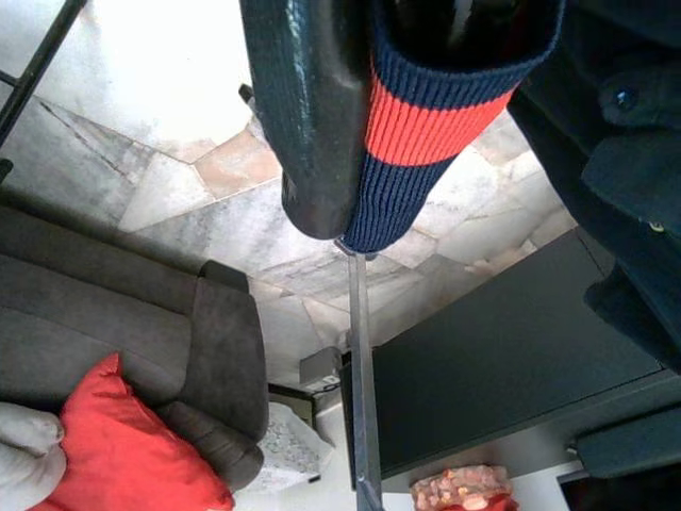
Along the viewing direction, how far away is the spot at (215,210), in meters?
roughly 1.008 meters
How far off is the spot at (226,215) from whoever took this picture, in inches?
roughly 40.3 inches
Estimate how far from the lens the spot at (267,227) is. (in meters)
roughly 1.065 meters
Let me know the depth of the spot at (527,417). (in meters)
roughly 0.802 meters
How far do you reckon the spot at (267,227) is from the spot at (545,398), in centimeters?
roughly 71.4 centimeters
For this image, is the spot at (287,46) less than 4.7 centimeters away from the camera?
no
